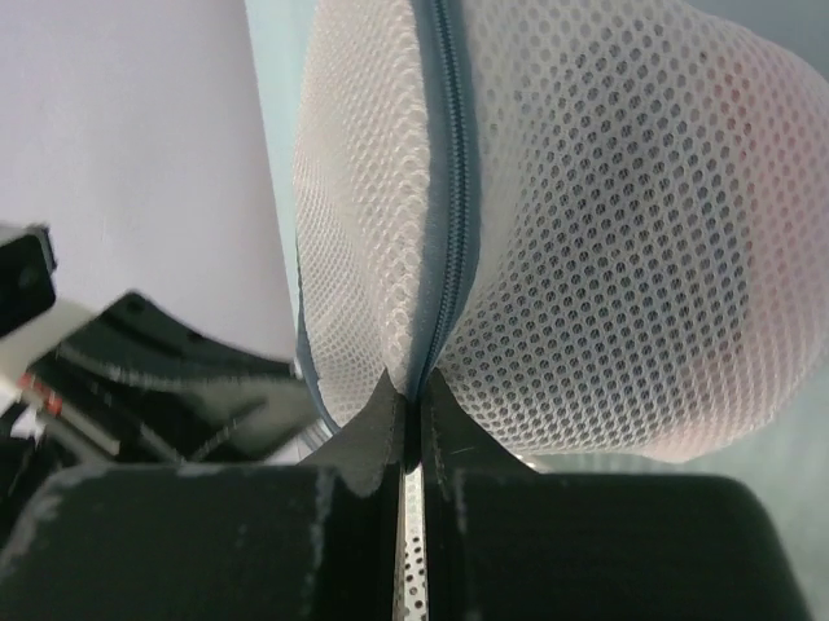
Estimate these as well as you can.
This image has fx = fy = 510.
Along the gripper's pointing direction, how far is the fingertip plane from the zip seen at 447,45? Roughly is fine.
3cm.
